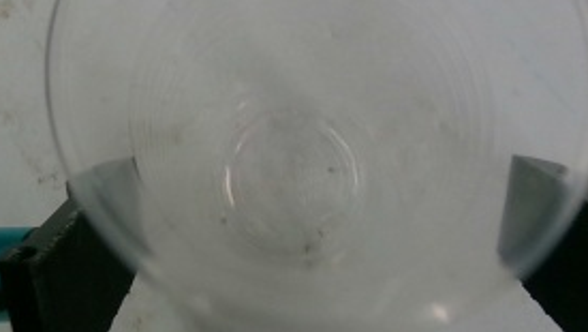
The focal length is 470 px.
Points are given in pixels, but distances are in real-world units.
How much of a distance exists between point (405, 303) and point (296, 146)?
58mm

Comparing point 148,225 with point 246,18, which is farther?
point 246,18

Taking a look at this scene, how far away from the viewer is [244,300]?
13.8 centimetres

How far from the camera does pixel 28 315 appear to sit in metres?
0.06

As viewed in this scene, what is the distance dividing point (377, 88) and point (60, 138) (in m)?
0.10

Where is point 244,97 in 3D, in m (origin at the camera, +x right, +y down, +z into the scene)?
(-0.016, -0.022, 0.151)

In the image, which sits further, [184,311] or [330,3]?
[330,3]

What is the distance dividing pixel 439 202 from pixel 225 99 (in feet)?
0.25

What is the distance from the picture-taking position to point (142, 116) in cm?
14.8

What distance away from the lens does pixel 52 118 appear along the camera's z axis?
0.478 ft

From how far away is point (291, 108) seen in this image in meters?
0.15

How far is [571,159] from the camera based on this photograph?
15.3 cm

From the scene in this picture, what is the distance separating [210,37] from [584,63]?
0.416ft

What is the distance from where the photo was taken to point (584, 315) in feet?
0.26

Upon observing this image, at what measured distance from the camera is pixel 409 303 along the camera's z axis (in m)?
0.14

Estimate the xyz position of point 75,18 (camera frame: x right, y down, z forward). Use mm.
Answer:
(-74, -50, 154)

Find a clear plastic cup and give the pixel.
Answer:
[321, 174]
